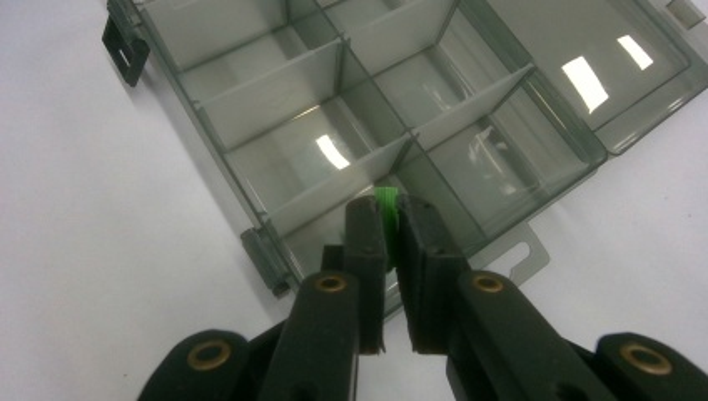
Question: is point x=478, y=50 more distant from the lens than point x=79, y=132
Answer: Yes

Question: From where the camera is, is point x=526, y=259 the more distant one compared to point x=566, y=296?
Answer: No

Question: How much distance separates the camera from point x=311, y=231? (in mm)
Answer: 161 millimetres

